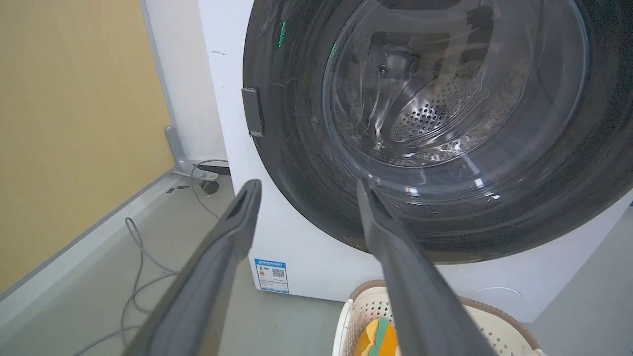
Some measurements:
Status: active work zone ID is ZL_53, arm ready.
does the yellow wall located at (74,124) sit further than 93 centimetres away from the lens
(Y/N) N
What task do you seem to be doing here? Handling laundry at a washing machine
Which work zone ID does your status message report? The reported work zone ID is ZL_53.
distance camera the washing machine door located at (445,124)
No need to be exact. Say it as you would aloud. thirty-six centimetres
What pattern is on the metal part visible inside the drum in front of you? It is dotted with many small round holes.
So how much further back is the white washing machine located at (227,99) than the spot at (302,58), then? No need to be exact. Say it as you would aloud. five centimetres
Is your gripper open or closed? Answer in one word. Open
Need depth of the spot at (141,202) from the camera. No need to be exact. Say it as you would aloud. eighty-eight centimetres
